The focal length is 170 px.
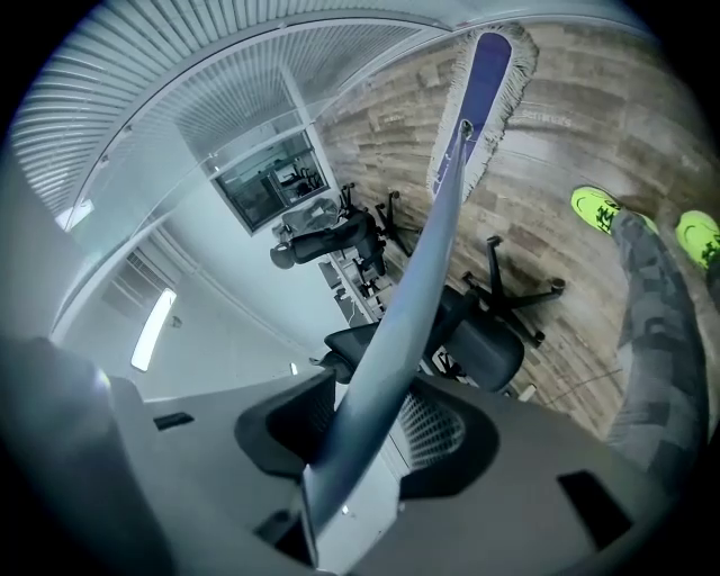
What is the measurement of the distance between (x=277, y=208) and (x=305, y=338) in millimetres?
3727

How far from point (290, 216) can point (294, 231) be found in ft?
0.835

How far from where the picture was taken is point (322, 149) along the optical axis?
2456 millimetres

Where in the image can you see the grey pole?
[421, 260]

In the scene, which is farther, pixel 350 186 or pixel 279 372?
pixel 279 372

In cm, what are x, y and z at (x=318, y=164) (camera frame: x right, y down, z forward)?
(-86.4, -242.9, 274.1)

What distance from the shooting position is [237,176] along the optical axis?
2.241 m

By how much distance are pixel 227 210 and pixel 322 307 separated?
10.393 feet

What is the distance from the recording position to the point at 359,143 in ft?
4.744

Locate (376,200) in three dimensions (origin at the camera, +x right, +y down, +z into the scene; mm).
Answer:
(150, -1119, 1935)

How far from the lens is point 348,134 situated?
4.906 ft

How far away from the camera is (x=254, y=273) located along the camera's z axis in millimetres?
3167

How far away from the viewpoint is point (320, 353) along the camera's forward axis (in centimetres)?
552.7

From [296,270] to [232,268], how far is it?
52.66 inches

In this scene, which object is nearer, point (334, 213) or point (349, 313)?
point (334, 213)

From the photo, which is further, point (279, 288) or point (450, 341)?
point (279, 288)

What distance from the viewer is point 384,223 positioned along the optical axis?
1.710m

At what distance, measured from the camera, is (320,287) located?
414.7cm
